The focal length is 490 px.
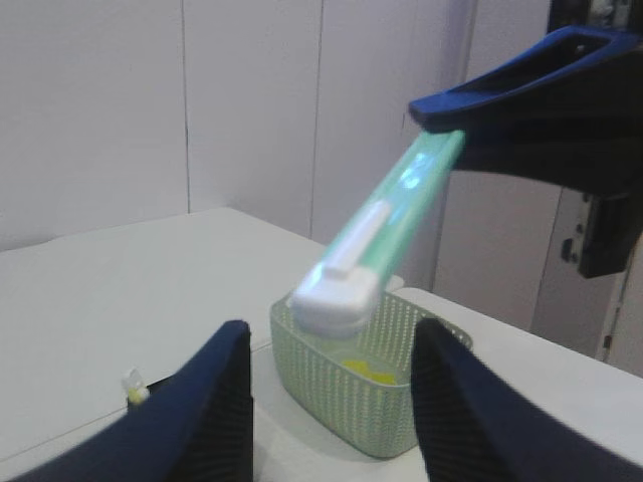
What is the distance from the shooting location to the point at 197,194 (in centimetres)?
120.3

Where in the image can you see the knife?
(382,235)

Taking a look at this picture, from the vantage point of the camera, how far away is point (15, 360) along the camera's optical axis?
2.035ft

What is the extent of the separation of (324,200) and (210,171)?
0.411m

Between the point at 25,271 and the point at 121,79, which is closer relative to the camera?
the point at 25,271

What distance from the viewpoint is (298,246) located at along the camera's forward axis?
1047 millimetres

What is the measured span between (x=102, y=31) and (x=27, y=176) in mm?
314

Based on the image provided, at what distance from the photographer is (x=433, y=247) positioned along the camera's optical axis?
2.030m

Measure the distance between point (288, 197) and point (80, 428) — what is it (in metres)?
0.953

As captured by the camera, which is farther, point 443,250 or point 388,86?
point 443,250

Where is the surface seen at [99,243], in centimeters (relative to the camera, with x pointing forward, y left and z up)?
(102.3, 45.6, -3.9)

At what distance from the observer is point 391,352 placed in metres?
0.623

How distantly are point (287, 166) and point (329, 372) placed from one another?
3.108ft

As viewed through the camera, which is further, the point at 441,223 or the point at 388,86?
the point at 441,223

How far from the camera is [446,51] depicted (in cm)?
172.3

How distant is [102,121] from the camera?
1.010m

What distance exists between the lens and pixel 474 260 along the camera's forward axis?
6.328ft

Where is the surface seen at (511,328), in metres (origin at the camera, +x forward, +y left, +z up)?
(0.737, -0.282, -0.155)
